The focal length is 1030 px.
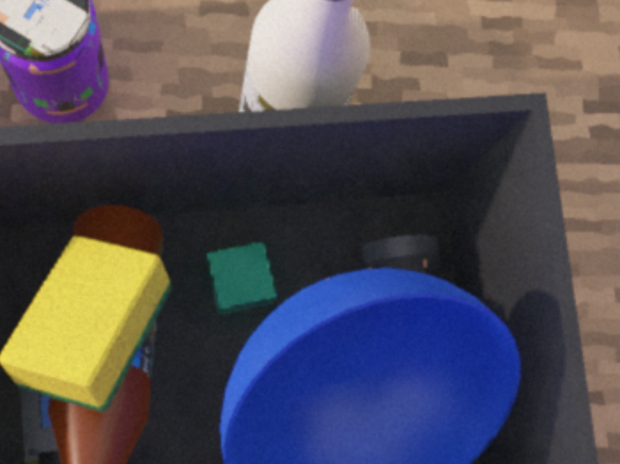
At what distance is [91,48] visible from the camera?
28.41 inches

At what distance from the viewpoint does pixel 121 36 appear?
847mm

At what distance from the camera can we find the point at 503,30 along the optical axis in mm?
889

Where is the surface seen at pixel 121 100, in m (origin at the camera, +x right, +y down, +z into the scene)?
(-0.151, -0.105, 0.837)

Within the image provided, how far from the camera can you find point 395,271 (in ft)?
1.95

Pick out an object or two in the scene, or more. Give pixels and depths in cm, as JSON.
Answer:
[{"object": "sponge", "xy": [87, 323], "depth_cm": 58.9}, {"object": "bowl", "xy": [365, 397], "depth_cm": 70.3}, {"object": "jar", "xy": [46, 39], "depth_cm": 68.7}, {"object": "cube", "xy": [241, 278], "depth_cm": 77.3}]

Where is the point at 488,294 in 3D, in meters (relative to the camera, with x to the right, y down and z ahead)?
(0.131, 0.046, 0.756)

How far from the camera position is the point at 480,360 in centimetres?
66.3

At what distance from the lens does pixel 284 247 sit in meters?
0.83

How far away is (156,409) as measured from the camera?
789mm

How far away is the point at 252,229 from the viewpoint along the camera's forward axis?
82.5 cm

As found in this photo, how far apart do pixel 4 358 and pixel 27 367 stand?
15 mm
